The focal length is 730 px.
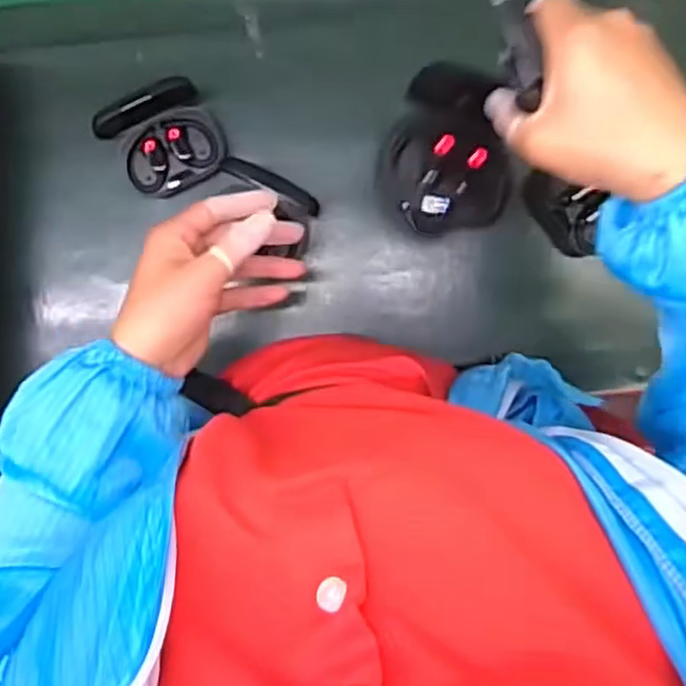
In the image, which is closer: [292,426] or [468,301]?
[292,426]

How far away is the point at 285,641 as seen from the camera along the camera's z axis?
24.0 centimetres

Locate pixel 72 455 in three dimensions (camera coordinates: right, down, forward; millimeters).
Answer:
(-145, 60, 391)

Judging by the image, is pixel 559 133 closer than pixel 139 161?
Yes

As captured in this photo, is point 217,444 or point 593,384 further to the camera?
point 593,384

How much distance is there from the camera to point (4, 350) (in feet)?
2.09

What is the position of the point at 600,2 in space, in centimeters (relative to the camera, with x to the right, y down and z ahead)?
(22.3, -29.4, 63.1)

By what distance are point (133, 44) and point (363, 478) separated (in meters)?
0.50

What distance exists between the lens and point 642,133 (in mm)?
342

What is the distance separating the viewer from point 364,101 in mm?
643

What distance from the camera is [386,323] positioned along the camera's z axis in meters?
0.64

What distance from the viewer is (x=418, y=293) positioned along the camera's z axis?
0.64 metres

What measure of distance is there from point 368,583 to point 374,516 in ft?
0.09

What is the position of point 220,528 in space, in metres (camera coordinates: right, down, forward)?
(-0.045, 0.068, 0.267)

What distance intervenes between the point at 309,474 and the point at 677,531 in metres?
0.13

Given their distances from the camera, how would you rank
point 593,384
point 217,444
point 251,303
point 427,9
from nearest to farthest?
1. point 217,444
2. point 251,303
3. point 427,9
4. point 593,384

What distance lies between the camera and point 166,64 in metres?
0.64

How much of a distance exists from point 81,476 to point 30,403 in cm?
5.1

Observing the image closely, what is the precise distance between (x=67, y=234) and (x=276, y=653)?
1.664 ft

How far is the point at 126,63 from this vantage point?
0.63m

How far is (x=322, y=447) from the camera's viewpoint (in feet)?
1.00

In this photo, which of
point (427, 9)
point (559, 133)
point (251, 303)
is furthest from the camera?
point (427, 9)

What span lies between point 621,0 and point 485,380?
0.37m
